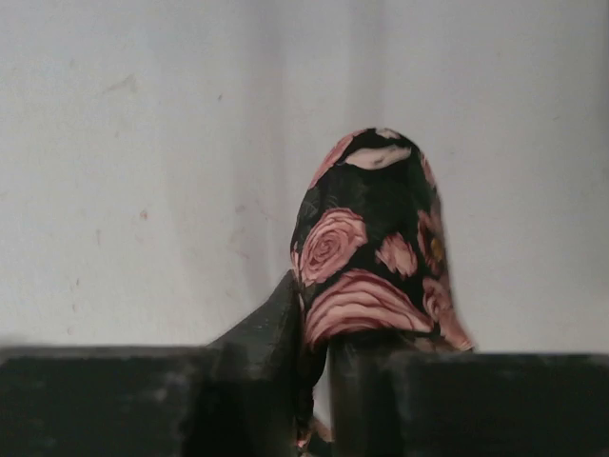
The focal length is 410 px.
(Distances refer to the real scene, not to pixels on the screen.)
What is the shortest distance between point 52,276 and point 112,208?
5.5 cm

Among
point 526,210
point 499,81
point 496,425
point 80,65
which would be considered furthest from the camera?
point 526,210

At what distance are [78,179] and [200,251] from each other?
0.256 ft

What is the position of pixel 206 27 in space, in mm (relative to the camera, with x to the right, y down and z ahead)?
(-53, -109, 221)

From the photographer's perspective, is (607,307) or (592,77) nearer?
(592,77)

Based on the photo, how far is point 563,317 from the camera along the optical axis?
288 millimetres

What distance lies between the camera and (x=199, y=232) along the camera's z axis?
24.5cm

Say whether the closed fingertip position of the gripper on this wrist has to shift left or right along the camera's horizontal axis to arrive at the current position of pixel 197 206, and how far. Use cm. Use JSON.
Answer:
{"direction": "left", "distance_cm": 6.6}

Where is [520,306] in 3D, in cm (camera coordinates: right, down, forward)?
(15.2, 5.4, 28.1)

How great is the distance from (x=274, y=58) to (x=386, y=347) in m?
0.193

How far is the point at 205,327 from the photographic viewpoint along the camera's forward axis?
25.9 cm

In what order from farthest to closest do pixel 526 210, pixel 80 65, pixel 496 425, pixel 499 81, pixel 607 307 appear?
pixel 607 307 → pixel 526 210 → pixel 499 81 → pixel 80 65 → pixel 496 425

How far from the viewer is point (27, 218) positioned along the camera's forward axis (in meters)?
0.232

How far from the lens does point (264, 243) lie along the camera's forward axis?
25.1cm

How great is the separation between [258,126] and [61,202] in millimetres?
119

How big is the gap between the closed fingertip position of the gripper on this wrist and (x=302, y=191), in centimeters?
10.5

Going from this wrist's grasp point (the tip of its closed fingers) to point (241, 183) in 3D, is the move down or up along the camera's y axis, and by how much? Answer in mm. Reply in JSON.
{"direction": "up", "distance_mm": 45}

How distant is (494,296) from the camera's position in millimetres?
277

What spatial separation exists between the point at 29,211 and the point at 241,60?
0.478 ft

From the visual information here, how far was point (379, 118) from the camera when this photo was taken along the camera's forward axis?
0.795 feet

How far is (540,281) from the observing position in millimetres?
279

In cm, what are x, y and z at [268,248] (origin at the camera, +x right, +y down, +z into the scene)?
(-2.2, 1.2, 25.2)

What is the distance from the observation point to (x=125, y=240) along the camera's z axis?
0.241 m

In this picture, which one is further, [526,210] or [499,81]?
[526,210]

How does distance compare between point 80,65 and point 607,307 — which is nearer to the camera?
point 80,65

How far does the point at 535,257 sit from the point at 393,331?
0.763 feet

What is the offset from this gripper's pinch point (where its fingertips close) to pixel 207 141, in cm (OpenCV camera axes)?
(-5.8, -6.8, 8.5)
